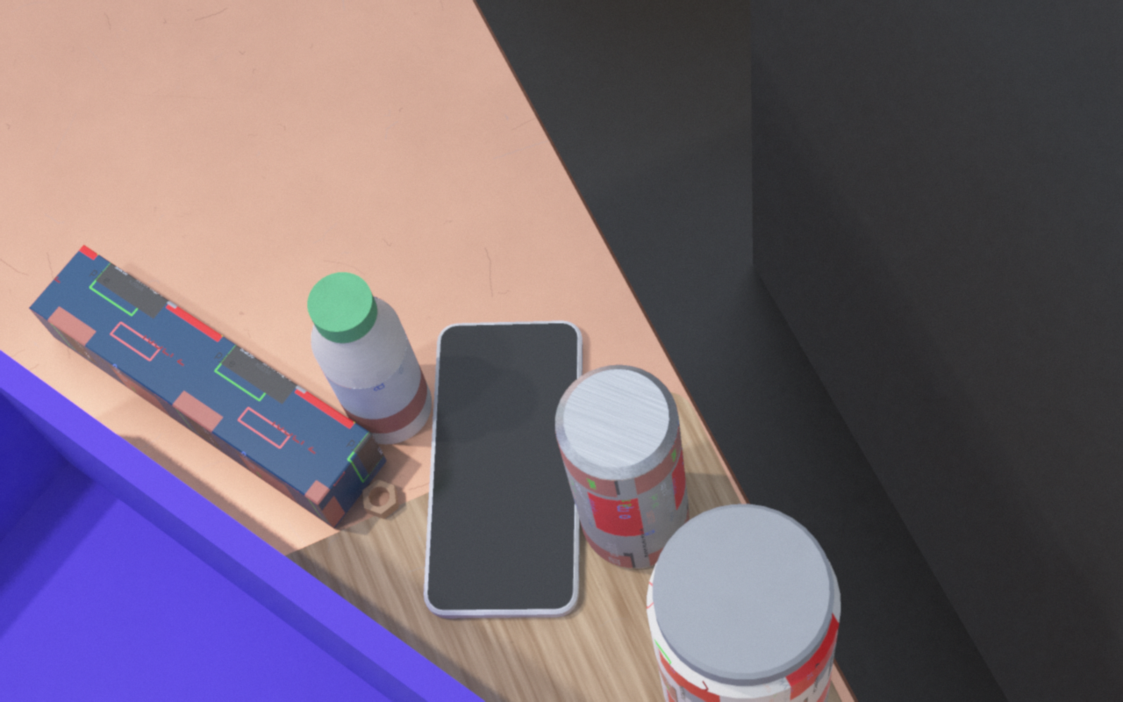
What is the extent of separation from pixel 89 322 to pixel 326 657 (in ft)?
0.697

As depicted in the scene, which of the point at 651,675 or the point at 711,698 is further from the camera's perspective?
the point at 651,675

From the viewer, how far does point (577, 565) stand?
0.877 metres

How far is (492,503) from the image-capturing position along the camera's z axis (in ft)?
2.931

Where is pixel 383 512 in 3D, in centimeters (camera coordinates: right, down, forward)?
(-8.8, 8.0, 89.8)

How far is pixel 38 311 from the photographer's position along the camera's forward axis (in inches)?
36.59

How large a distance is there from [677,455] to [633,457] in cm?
3.2

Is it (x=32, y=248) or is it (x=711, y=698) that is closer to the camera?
(x=711, y=698)

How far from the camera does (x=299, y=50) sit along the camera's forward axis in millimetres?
1026

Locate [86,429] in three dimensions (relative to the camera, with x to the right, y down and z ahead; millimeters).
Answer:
(-212, 35, 808)

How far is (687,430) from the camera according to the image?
35.73 inches

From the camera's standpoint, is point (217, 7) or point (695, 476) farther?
point (217, 7)

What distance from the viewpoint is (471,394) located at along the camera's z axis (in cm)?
91.8

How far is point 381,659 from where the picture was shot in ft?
2.464

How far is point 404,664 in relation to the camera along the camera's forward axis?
2.458 feet

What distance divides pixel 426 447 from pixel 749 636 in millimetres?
263

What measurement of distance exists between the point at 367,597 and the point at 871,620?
0.978 m
